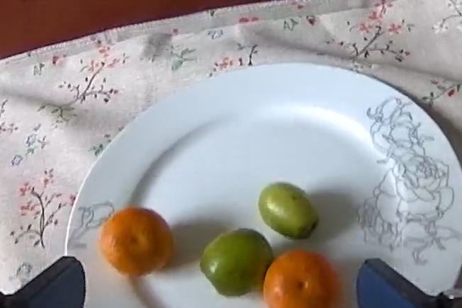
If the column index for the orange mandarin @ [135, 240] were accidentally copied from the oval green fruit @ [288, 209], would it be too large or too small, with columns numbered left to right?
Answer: Too large.
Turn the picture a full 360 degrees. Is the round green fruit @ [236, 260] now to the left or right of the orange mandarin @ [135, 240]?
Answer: Right.
